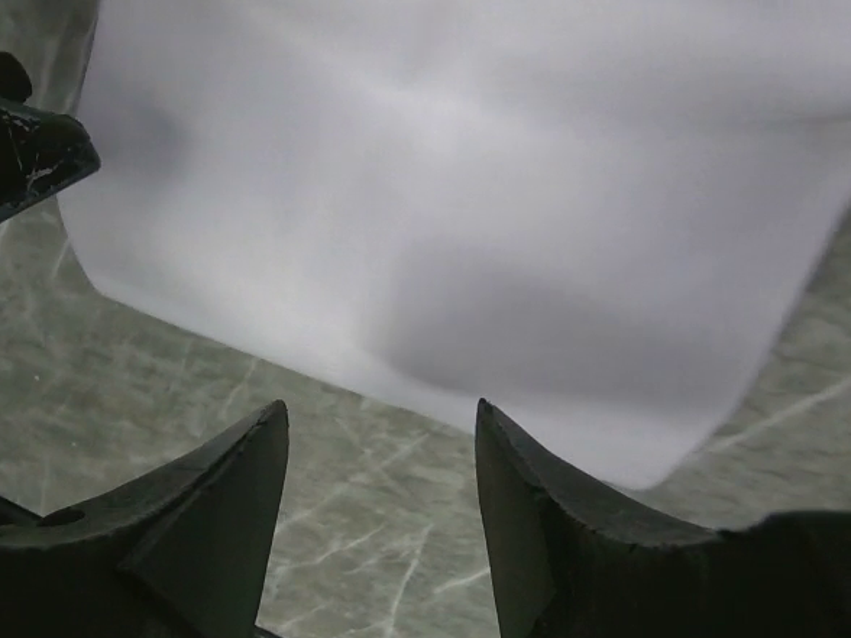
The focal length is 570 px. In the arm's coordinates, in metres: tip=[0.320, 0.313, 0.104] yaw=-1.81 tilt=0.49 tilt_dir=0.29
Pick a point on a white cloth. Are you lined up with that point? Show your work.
White cloth: pixel (559, 210)
Spot straight below the gripper: (425, 332)
Gap right in the picture ≈ 0.040 m
Gap up in the picture ≈ 0.041 m
Picture right, in the arm's axes = (cos(yaw), sin(yaw)) = (cos(-1.81), sin(-1.81)) = (-0.237, -0.972)
Picture up, in the arm's axes = (-sin(yaw), cos(yaw)) = (0.972, -0.237)
Move = gap right * picture right + gap up * picture up = 0.040 * (-0.237, -0.972) + 0.041 * (0.972, -0.237) = (0.030, -0.049) m
Goal = tip + move = (0.320, 0.313) + (0.030, -0.049) = (0.350, 0.264) m
Distance to move = sqrt(0.030^2 + (-0.049)^2) = 0.057 m
Lined up (within 0.02 m)? 0.057 >= 0.02, so no
